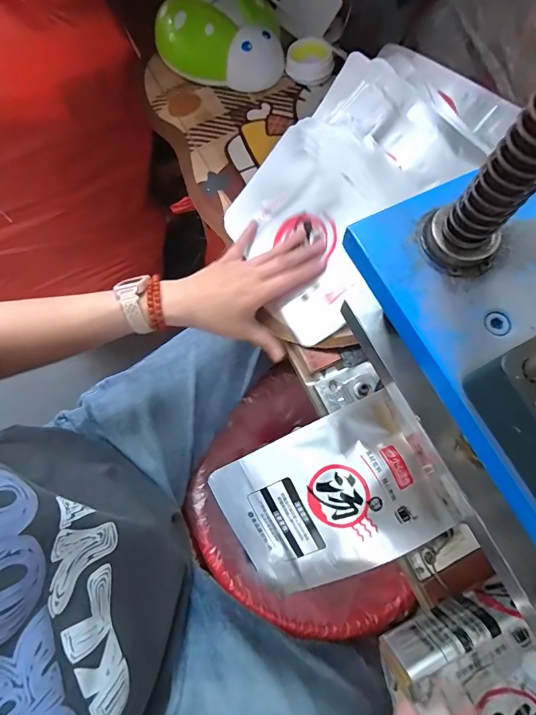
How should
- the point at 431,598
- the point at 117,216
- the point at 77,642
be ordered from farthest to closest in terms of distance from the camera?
the point at 117,216 → the point at 431,598 → the point at 77,642

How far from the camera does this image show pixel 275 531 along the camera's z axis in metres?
0.316

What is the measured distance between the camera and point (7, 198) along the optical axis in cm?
69.1

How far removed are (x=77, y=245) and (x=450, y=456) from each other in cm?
90.9

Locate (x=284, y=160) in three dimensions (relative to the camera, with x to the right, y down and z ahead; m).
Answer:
(0.017, -0.209, 0.407)

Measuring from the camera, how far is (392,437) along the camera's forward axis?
1.038ft

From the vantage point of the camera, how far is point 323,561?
0.309 metres

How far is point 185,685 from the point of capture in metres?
0.404

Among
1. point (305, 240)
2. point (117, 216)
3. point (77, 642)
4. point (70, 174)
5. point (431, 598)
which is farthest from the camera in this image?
point (117, 216)

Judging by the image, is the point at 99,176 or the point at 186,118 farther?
the point at 99,176

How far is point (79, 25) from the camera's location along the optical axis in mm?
508

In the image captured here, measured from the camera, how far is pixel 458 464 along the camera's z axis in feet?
0.739

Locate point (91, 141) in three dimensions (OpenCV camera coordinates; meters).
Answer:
(-0.306, -0.373, 0.665)

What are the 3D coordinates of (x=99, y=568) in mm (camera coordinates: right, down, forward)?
(-126, 158, 288)

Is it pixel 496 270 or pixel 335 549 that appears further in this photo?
pixel 335 549

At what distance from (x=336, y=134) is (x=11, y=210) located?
25.18 inches

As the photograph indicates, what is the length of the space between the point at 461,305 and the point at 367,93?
1.109 ft

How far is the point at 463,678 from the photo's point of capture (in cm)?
30.0

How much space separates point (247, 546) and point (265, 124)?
0.479 meters

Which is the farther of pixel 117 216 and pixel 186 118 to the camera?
pixel 117 216

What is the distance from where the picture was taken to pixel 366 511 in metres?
0.299

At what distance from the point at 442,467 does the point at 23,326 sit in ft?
1.236
